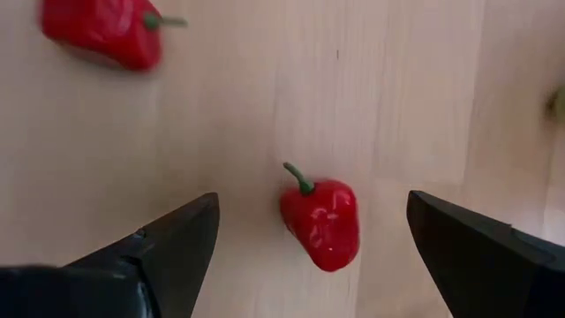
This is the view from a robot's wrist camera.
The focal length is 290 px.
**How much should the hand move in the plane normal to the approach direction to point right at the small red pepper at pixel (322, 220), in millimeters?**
To face the small red pepper at pixel (322, 220) head-on, the hand should translate 5 millimetres to the right and 1 millimetre down.

